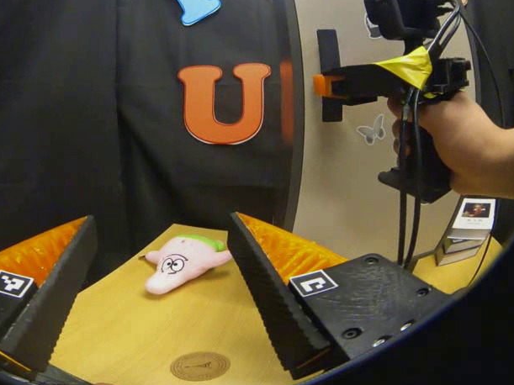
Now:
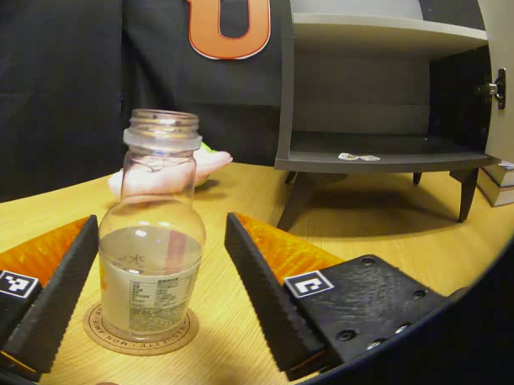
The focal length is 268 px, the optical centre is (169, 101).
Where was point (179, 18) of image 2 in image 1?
[174, 100]
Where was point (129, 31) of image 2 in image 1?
[124, 111]
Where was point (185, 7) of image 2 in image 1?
[179, 88]
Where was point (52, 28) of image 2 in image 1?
[47, 116]
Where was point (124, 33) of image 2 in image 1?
[119, 112]
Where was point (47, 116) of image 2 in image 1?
[53, 202]
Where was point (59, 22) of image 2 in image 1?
[53, 108]
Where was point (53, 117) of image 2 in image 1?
[59, 201]
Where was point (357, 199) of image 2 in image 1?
hidden
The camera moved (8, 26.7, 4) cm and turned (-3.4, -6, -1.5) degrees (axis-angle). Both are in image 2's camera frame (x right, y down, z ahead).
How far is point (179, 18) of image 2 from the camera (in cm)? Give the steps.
In image 1: (174, 100)
Lens distortion: too large to triangulate
Estimated depth ≈ 93.6 cm
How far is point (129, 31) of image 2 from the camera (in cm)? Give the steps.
In image 1: (124, 111)
Lens distortion: too large to triangulate
Estimated depth ≈ 99.7 cm
